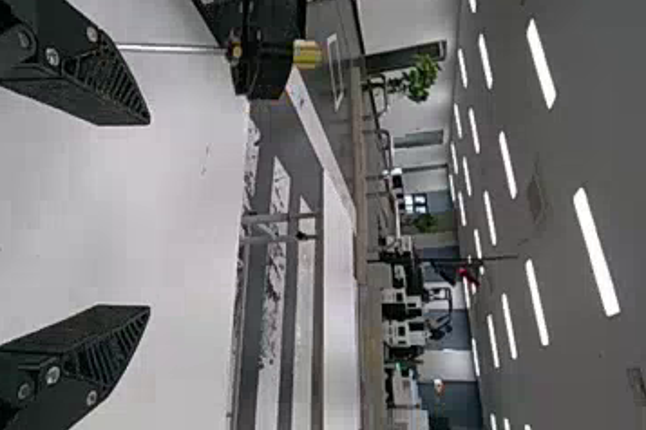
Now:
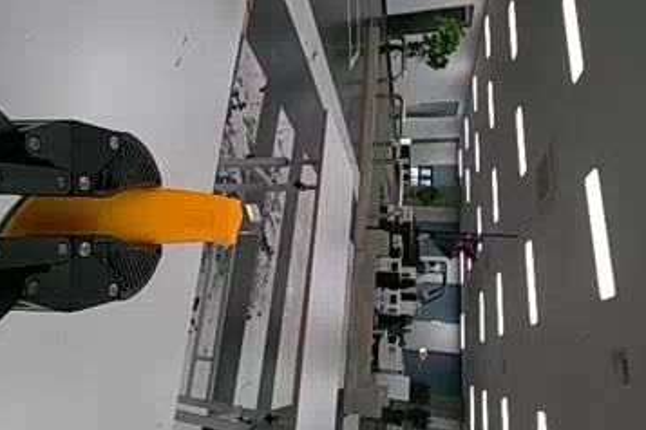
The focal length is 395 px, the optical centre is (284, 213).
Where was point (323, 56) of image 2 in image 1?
[309, 102]
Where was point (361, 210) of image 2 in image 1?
[360, 245]
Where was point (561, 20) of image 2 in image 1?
[529, 52]
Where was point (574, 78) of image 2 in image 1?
[549, 104]
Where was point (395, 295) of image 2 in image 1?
[403, 326]
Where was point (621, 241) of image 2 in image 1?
[617, 256]
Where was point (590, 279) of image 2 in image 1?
[593, 295]
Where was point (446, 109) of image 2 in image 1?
[431, 137]
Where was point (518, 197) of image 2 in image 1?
[512, 219]
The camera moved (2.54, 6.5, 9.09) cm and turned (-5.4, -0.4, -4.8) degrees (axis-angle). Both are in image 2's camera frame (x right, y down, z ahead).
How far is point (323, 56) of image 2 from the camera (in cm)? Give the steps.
Same point in image 1: (309, 102)
Lens distortion: small
With the camera's turn undone = (309, 102) rotated by (5.4, 0.4, 4.8) degrees = (324, 63)
Parallax in y = 63 - 56 = 7 px, too small to triangulate
Estimated depth ~ 447.7 cm
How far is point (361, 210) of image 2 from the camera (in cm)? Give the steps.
Same point in image 1: (360, 245)
Lens distortion: small
With the camera's turn undone = (360, 245) rotated by (5.4, 0.4, 4.8) degrees = (361, 214)
Parallax in y = 214 - 210 = 4 px, too small to triangulate
Estimated depth ~ 672.6 cm
